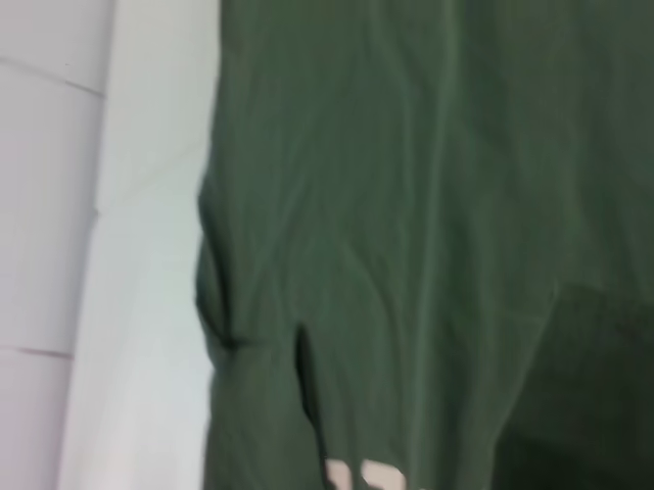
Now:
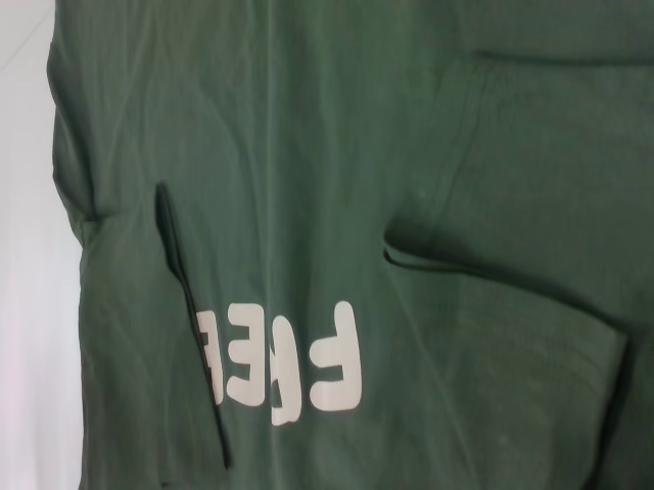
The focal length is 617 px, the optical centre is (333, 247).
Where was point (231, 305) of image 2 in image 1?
[365, 461]
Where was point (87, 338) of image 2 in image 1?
[209, 460]
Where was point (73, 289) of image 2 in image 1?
[193, 403]
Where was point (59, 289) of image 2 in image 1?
[179, 399]
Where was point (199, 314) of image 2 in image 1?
[329, 461]
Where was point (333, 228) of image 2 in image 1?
[487, 414]
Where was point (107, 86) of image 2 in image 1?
[255, 225]
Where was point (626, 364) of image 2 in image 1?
out of view
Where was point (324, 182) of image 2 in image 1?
[479, 367]
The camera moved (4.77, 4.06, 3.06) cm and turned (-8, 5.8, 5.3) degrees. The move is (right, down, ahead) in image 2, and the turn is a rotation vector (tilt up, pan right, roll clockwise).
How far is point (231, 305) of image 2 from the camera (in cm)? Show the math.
Match in image 1: (365, 461)
Lens distortion: small
Corrected for the turn = (365, 461) rotated by (8, -5.8, -5.3) degrees = (317, 367)
Shift in x = 317 - 231 = 86 px
Pixels from centre = 317 - 333 = -16 px
Depth = (focal length × move right - pixels from centre × move ahead) / shift = (617 × 4.77 - (-16) × 3.06) / 86 = (2943.09 - (-48.96)) / 86 = 2992.05 / 86 = 34.8 cm
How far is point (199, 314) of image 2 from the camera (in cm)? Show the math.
Match in image 1: (329, 461)
Lens distortion: small
Corrected for the turn = (329, 461) rotated by (8, -5.8, -5.3) degrees = (283, 371)
Shift in x = 283 - 199 = 84 px
Pixels from centre = 283 - 333 = -50 px
Depth = (focal length × move right - pixels from centre × move ahead) / shift = (617 × 4.77 - (-50) × 3.06) / 84 = (2943.09 - (-153)) / 84 = 3096.09 / 84 = 36.9 cm
